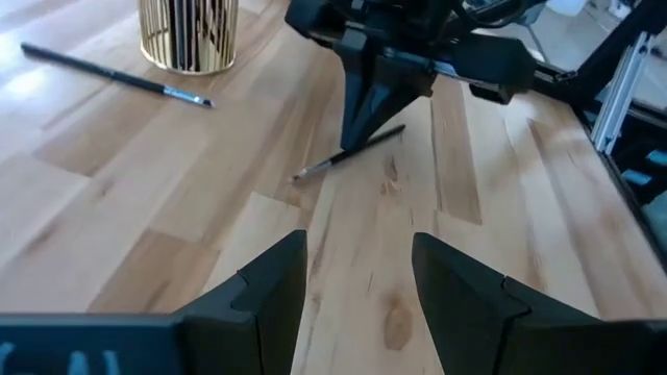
To be in line with the thin black-handled makeup brush located at x=35, y=51, the fingertips should slide 236 mm to the left.
Relative to the camera, the thin black-handled makeup brush located at x=35, y=51 sits at a depth of 251 mm.
Relative to where the jaws point in the wrist view, the thin black-handled makeup brush located at x=35, y=51 is 68 mm up.
